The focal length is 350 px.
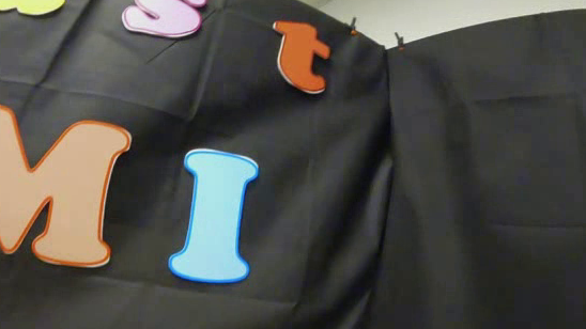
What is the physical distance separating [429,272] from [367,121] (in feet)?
1.67

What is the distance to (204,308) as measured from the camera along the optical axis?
23.17 inches

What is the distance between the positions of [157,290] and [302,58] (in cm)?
77.1

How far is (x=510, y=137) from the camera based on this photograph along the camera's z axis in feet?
2.53

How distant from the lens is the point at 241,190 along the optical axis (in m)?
0.71

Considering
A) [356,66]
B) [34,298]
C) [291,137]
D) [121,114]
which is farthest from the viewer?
[356,66]

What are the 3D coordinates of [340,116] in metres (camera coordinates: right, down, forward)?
(0.136, -0.154, 0.959)

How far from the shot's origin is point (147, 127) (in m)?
0.64

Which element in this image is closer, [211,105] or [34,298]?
[34,298]

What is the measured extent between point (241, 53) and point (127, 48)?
279mm

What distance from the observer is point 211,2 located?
0.85 meters

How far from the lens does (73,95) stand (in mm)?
575

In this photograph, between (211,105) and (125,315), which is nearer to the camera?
(125,315)

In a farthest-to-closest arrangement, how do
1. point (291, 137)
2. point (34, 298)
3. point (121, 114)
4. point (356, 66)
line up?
point (356, 66)
point (291, 137)
point (121, 114)
point (34, 298)

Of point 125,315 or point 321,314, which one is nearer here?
point 125,315

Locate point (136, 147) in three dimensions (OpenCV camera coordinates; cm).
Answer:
(-29.8, -4.6, 61.7)

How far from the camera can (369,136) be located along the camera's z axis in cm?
98.1

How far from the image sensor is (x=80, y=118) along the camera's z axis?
57.1cm

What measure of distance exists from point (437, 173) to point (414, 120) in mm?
216

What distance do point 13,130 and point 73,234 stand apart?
263mm

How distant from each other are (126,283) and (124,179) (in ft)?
0.73

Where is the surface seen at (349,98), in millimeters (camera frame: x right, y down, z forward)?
(172, -227, 1010)

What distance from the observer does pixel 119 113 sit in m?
0.61
